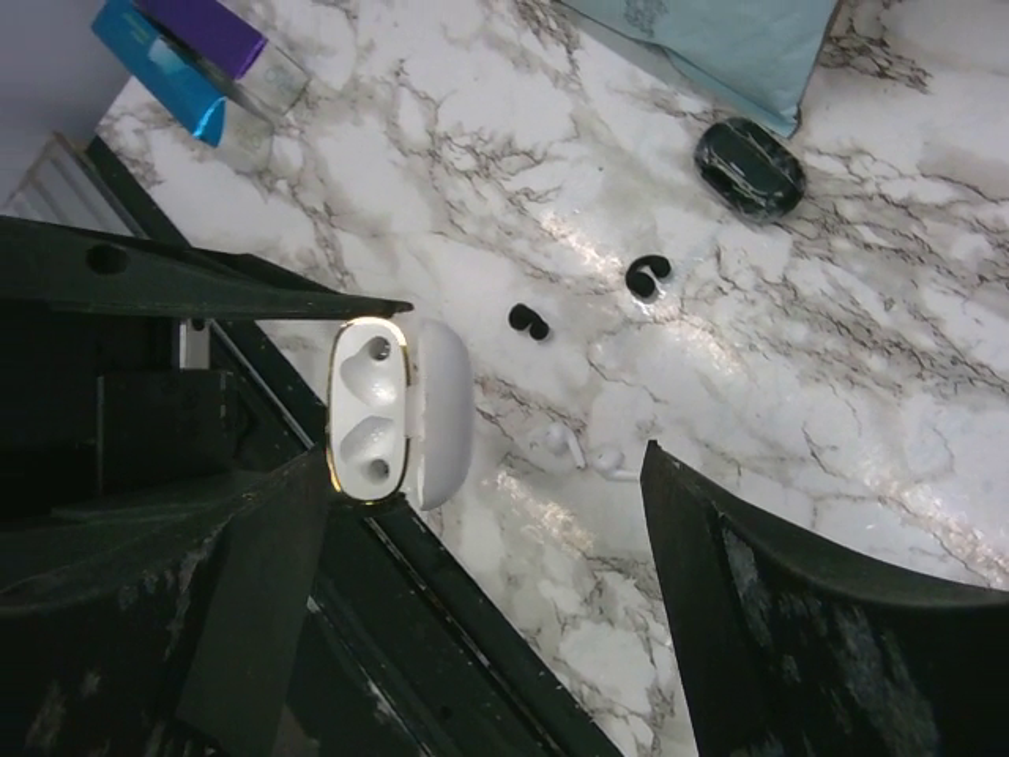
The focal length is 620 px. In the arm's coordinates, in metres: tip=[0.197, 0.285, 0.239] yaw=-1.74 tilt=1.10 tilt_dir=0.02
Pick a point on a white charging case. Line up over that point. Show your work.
White charging case: pixel (401, 374)
Spot straight below the gripper: (637, 483)
Error right in the picture ≈ -0.030 m
Error up in the picture ≈ 0.026 m
Picture right, in the arm's axes = (cos(yaw), sin(yaw)) = (cos(-1.74), sin(-1.74)) = (-0.168, -0.986)
Picture up, in the arm's axes = (-sin(yaw), cos(yaw)) = (0.986, -0.168)
Move = error right × picture right + error up × picture up = -0.030 × (-0.168, -0.986) + 0.026 × (0.986, -0.168) = (0.031, 0.025) m
New position = tip + move = (0.197, 0.285) + (0.031, 0.025) = (0.228, 0.310) m
Distance to move = √(0.031² + 0.025²) = 0.040 m
Lined up to begin with (within 0.02 m)? 0.040 ≥ 0.02, so no
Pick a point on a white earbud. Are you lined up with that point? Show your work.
White earbud: pixel (607, 458)
Spot straight below the gripper: (637, 483)
Error right in the picture ≈ -0.015 m
Error up in the picture ≈ 0.015 m
Picture right, in the arm's axes = (cos(yaw), sin(yaw)) = (cos(-1.74), sin(-1.74)) = (-0.168, -0.986)
Picture up, in the arm's axes = (-sin(yaw), cos(yaw)) = (0.986, -0.168)
Move = error right × picture right + error up × picture up = -0.015 × (-0.168, -0.986) + 0.015 × (0.986, -0.168) = (0.017, 0.012) m
New position = tip + move = (0.197, 0.285) + (0.017, 0.012) = (0.214, 0.297) m
Distance to move = √(0.017² + 0.012²) = 0.021 m
Lined up (within 0.02 m)? 0.021 ≥ 0.02, so no
